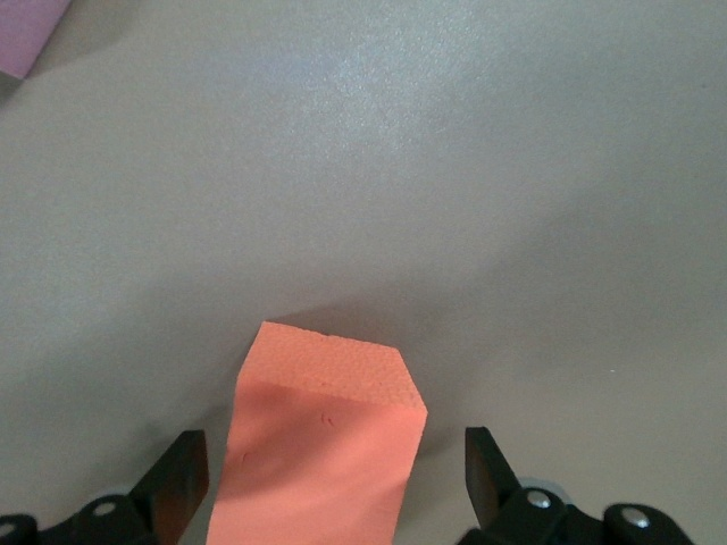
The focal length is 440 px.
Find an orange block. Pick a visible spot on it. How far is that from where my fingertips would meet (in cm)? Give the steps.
Where the fingertips would meet: pixel (336, 434), depth ≈ 16.4 cm
Orange block: pixel (329, 417), depth ≈ 13.1 cm
Forward = object depth − fingertip depth = 13.1 − 16.4 = -3.3 cm
Right of the fingertips ≈ 0.0 cm
Down from the fingertips ≈ -1.7 cm
Straight-line distance = √(forward² + right² + down²) = √((-3.3)² + 0.0² + (-1.7)²) = 3.7 cm
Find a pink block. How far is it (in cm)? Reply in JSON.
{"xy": [28, 22], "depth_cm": 15.2}
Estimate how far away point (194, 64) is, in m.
0.169
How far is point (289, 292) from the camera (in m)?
0.186
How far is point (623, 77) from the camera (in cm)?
18.5
